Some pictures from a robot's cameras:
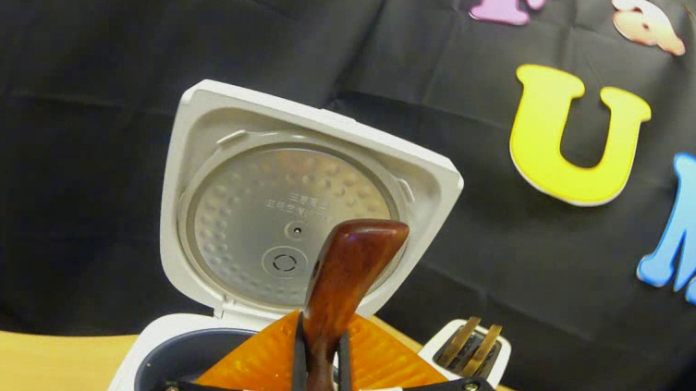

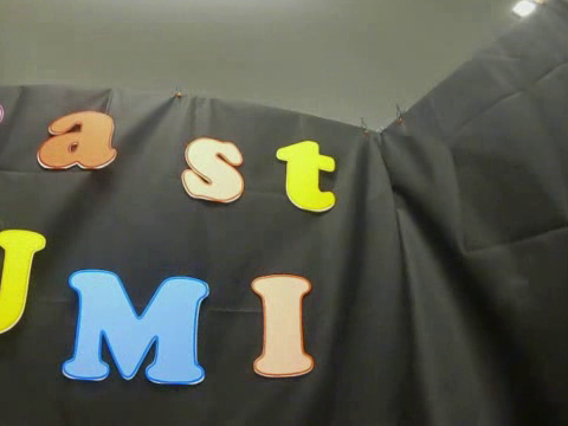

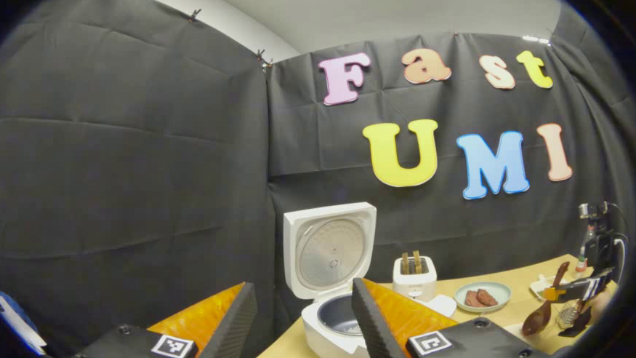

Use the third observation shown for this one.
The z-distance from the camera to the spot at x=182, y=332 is 69 mm.
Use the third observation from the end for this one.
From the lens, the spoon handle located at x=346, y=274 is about 97 mm away.
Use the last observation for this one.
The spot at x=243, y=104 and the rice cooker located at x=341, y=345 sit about 1309 mm from each other.
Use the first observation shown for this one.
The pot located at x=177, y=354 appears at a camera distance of 365 mm.
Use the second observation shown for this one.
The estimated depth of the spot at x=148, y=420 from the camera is 727 mm.
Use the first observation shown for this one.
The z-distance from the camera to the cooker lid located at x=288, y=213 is 247 mm.
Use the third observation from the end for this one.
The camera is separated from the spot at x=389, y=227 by 96 mm.
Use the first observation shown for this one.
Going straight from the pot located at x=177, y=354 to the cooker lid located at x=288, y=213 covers 380 mm.
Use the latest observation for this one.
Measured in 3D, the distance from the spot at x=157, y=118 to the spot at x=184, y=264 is 649 mm.
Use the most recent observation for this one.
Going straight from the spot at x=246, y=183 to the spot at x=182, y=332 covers 1119 mm.
